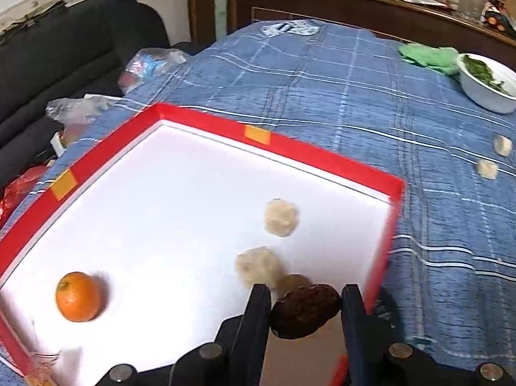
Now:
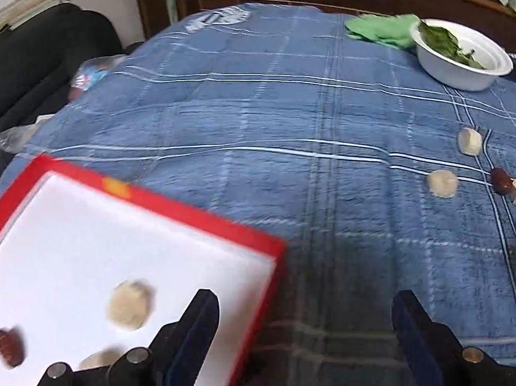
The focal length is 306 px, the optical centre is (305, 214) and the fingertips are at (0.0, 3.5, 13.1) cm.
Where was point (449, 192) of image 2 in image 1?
[491, 175]
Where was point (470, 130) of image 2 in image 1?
[503, 138]
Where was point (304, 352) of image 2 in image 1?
[418, 255]
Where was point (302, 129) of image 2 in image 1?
[385, 122]
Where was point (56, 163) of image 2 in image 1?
[180, 111]
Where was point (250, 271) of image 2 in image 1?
[377, 203]
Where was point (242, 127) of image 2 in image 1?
[340, 114]
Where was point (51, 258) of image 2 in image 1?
[178, 185]
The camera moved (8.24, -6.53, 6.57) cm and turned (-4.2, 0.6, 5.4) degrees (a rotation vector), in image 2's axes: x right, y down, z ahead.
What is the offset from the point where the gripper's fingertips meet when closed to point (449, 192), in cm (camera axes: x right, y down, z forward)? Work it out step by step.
In image 1: (491, 175)
Lens distortion: too large to triangulate
Depth ≈ 21.6 cm
Right of the camera ≈ 11.0 cm
Down from the camera ≈ -1.7 cm
From the fingertips = (right, down, depth) - fingertips = (11.0, -1.7, 21.6) - (0.0, 3.5, 13.1) = (11.0, -5.2, 8.5) cm
Would the fingertips close on that exact spot? no
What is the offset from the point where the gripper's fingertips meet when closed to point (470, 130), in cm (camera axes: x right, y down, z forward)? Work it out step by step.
In image 1: (503, 138)
Lens distortion: too large to triangulate
Depth ≈ 24.4 cm
Right of the camera ≈ 15.1 cm
Down from the camera ≈ -7.7 cm
From the fingertips = (right, down, depth) - fingertips = (15.1, -7.7, 24.4) - (0.0, 3.5, 13.1) = (15.1, -11.2, 11.3) cm
Would the fingertips close on that exact spot? no
